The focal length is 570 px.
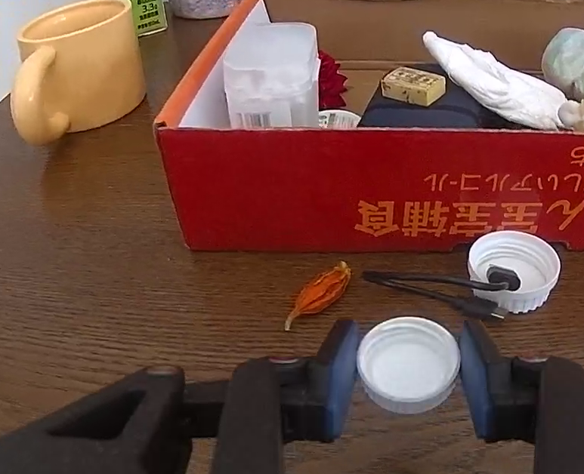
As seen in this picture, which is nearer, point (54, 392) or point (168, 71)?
point (54, 392)

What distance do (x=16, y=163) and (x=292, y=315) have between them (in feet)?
0.863

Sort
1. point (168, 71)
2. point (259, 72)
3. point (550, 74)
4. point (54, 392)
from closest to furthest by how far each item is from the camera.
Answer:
point (54, 392) < point (259, 72) < point (550, 74) < point (168, 71)

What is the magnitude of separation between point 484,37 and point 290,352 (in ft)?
1.010

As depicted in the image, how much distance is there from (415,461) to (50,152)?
0.327 metres

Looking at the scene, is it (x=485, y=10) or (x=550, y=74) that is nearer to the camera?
(x=550, y=74)

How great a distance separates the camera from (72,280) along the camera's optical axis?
0.911 ft

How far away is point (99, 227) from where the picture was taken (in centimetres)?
31.0

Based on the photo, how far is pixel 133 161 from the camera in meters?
0.361

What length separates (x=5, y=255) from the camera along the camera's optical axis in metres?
0.298

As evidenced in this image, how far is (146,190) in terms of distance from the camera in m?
0.334

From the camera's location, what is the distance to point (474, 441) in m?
0.188

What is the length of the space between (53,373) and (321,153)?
154mm

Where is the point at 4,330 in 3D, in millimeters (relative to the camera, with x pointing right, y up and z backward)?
(-146, -47, -254)

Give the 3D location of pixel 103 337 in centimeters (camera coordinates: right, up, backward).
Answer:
(-8.7, -4.6, -24.6)

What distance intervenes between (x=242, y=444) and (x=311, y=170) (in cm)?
17.5

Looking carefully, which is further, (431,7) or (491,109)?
(431,7)

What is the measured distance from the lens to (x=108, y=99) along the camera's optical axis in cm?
39.7

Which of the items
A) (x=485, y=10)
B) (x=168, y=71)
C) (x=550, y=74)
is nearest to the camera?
(x=550, y=74)

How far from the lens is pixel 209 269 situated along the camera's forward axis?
10.78 inches

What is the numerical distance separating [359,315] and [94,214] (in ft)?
0.566

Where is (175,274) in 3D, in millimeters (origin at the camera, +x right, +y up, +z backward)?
(-58, -19, -275)

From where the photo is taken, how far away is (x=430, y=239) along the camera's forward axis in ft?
0.851
